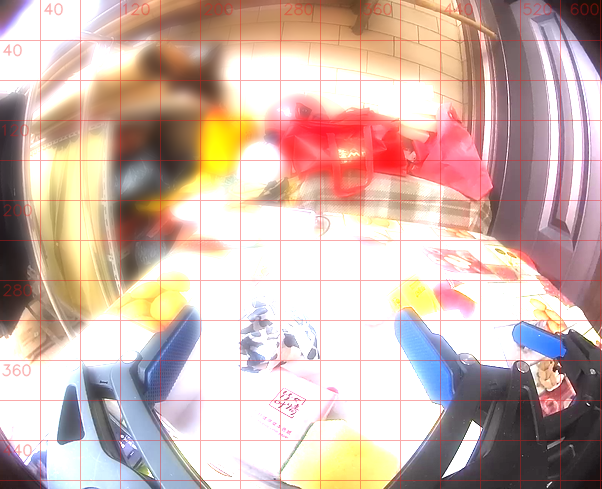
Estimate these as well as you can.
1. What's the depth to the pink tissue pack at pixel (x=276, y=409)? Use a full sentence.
From the viewpoint of this photo, the pink tissue pack at pixel (x=276, y=409) is 4.5 inches away.
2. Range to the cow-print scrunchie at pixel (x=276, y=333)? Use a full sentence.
In camera coordinates, the cow-print scrunchie at pixel (x=276, y=333) has a depth of 6.0 inches.
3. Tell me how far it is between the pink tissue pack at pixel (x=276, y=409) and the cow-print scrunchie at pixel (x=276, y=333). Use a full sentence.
The segment joining the pink tissue pack at pixel (x=276, y=409) and the cow-print scrunchie at pixel (x=276, y=333) has a length of 2.1 inches.
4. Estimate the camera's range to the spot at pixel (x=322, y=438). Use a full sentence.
The z-distance from the camera to the spot at pixel (x=322, y=438) is 3.3 inches.
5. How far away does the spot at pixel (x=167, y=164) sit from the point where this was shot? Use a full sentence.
The spot at pixel (x=167, y=164) lies at roughly 31.2 inches from the camera.
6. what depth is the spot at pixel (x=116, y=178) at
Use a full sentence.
The distance from the camera to the spot at pixel (x=116, y=178) is 26.6 inches.
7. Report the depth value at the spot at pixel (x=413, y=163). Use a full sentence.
Looking through the camera, the spot at pixel (x=413, y=163) is about 30.9 inches away.
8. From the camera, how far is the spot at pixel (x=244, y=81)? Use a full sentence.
The camera depth at the spot at pixel (x=244, y=81) is 34.6 inches.
